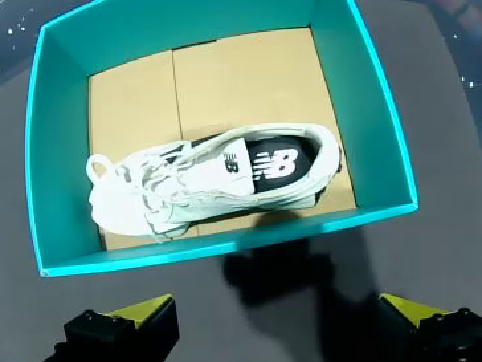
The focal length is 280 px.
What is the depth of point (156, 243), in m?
0.32
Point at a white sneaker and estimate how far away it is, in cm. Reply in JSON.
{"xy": [266, 166], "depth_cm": 30.6}
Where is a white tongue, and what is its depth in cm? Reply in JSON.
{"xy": [225, 173], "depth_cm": 25.3}
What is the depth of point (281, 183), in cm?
30.8
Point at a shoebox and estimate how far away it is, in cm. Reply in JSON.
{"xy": [199, 53], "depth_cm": 35.7}
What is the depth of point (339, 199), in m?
0.36
